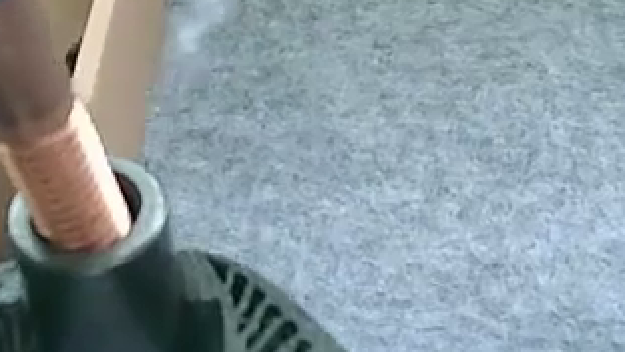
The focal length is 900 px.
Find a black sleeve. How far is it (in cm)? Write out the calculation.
Location: (100, 319)
Opposite edges: (33, 335), (183, 276)
Size in the image = √((183 − 33)² + (335 − 276)²) = 161 px
Real size ≈ 2.0 cm
Depth = focal length × real size ÷ size in the image = 900 × 2.0 ÷ 161 = 11.2 cm
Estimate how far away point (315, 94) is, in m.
0.295
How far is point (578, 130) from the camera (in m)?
0.281
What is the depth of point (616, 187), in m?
0.268
